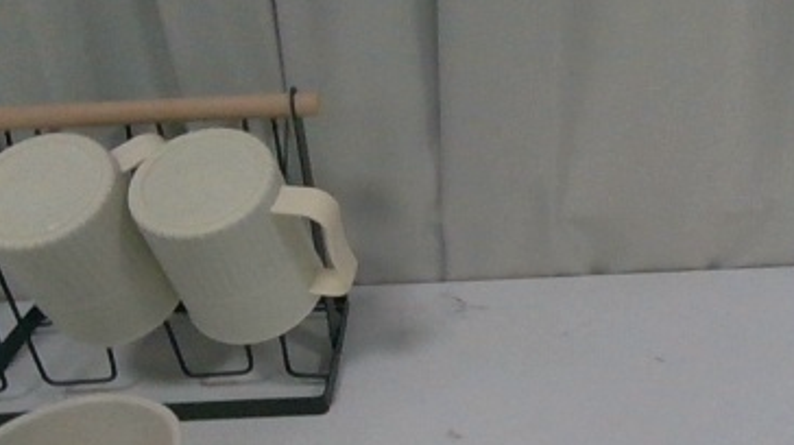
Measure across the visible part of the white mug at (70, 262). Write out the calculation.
Actual size ≈ 11.4 cm
Edges: (48, 133), (85, 342)
Size in the image = √((85 − 48)² + (342 − 133)²) = 212 px
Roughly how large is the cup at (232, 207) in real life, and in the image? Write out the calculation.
Actual size ≈ 11.7 cm
Edges: (190, 133), (298, 322)
Size in the image = √((298 − 190)² + (322 − 133)²) = 218 px
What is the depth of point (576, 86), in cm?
55.5
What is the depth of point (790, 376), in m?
0.545
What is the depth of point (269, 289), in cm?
46.2
